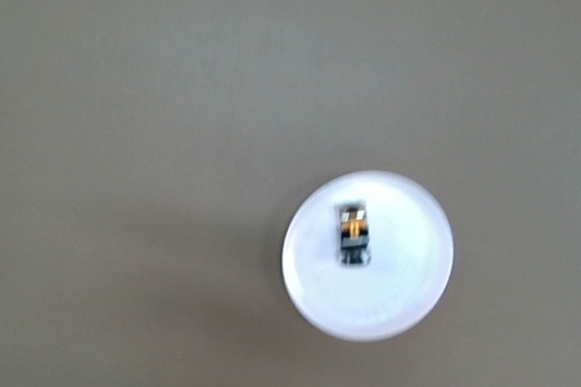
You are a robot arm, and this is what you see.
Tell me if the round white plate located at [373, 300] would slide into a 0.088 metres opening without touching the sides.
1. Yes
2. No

2

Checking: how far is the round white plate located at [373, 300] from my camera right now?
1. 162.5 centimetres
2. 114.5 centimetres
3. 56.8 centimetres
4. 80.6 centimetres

3

